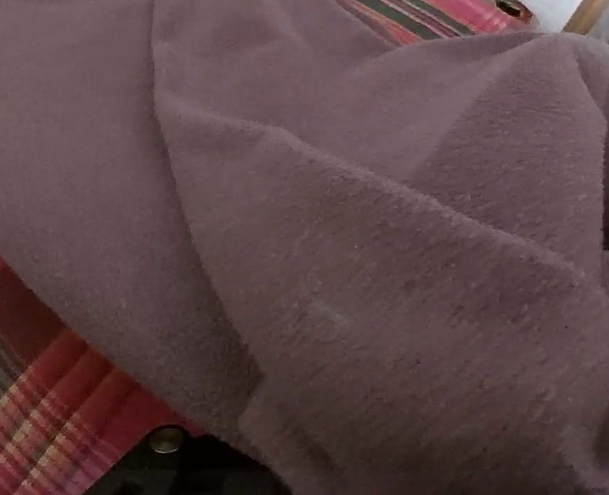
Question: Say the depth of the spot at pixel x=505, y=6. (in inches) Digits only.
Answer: 39.9

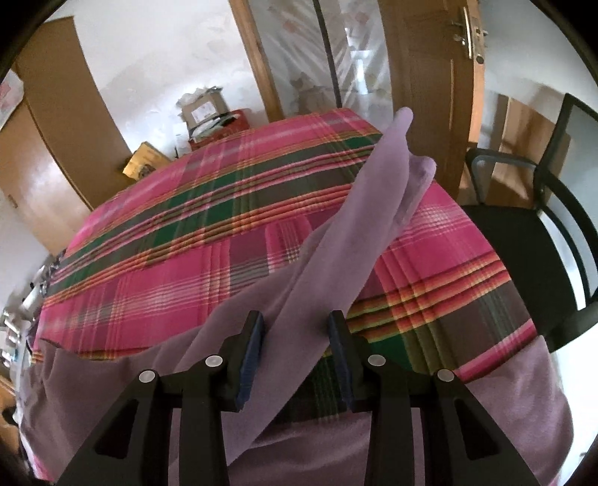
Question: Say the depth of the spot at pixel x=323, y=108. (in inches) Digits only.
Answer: 53.0

